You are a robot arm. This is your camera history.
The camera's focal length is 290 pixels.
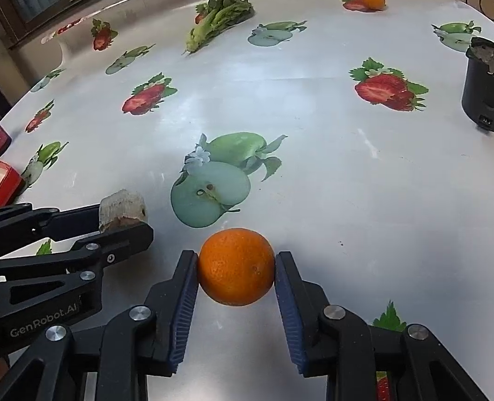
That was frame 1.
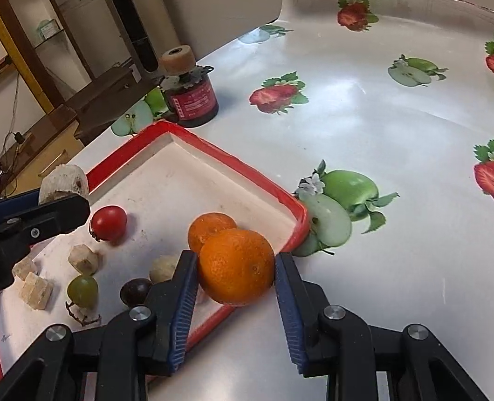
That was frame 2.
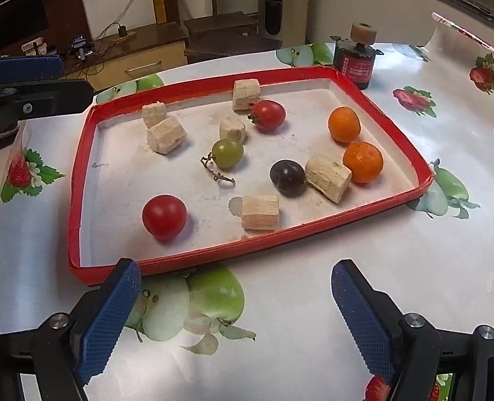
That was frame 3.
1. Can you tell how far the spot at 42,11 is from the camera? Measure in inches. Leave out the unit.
48.3
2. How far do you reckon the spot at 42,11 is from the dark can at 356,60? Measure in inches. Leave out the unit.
81.4
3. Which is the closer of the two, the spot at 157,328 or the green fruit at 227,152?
spot at 157,328
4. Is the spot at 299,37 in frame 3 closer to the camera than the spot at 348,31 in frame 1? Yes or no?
No
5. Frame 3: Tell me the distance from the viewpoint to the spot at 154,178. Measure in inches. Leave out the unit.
9.6
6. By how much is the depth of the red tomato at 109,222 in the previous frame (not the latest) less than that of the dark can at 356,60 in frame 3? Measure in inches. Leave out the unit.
3.7
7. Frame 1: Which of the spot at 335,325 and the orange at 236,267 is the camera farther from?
orange at 236,267
